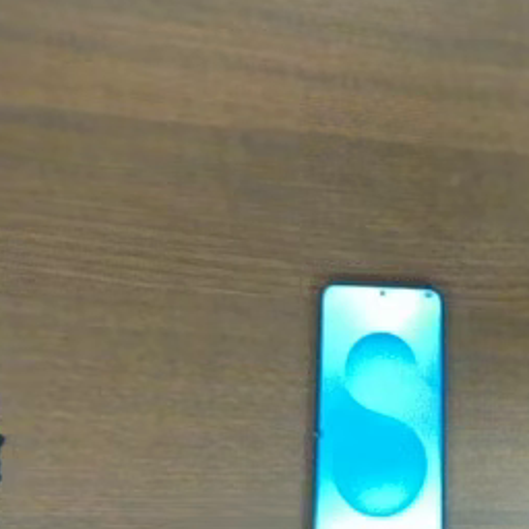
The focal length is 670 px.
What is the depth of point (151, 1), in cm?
43.5
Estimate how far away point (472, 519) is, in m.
0.392
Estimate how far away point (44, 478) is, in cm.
36.7
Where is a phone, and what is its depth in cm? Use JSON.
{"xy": [379, 422], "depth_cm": 38.8}
